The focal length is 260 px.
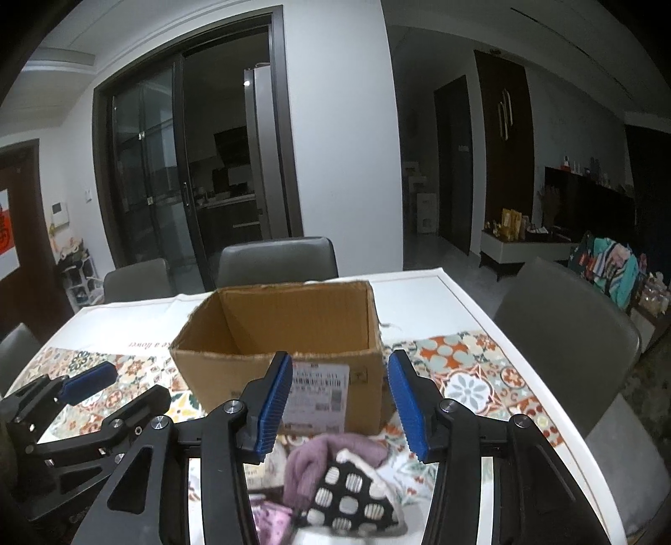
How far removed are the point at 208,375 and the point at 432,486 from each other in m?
0.28

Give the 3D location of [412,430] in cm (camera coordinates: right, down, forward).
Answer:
(2.5, 4.8, 7.6)

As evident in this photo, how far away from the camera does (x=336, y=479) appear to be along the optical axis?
191 millimetres

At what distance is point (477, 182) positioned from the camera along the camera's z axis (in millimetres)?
2202

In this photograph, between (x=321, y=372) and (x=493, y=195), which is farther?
(x=493, y=195)

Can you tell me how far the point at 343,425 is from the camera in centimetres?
27.3

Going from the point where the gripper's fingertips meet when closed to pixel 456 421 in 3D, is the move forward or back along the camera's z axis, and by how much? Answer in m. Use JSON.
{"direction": "back", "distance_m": 0.062}

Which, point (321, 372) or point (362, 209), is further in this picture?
point (362, 209)

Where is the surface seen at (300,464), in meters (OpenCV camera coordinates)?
(-0.039, 0.174, 0.212)

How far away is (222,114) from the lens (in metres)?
2.68

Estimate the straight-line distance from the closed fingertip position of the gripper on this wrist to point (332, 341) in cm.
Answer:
26.3

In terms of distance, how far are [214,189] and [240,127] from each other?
1001 millimetres

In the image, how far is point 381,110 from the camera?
115.5cm

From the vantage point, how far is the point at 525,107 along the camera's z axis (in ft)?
5.26

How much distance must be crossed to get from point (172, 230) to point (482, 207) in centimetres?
272.1

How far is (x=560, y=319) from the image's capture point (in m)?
0.34

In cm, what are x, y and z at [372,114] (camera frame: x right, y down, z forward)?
(18.2, -94.7, 116.7)

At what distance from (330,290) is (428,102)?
367.5cm

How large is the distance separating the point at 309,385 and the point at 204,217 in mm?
3601

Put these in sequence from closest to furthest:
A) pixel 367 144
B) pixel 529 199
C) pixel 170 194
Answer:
pixel 367 144 < pixel 170 194 < pixel 529 199

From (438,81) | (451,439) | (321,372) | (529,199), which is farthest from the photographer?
(438,81)

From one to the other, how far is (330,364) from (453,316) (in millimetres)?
372

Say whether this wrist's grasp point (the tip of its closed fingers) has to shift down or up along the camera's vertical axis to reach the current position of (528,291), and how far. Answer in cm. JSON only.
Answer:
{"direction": "up", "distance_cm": 3.2}

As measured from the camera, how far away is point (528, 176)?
1.95m

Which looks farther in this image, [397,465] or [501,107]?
[501,107]

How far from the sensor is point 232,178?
128.13 inches

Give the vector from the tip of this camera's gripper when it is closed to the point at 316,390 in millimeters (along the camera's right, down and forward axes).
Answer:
(-23, 63, 112)
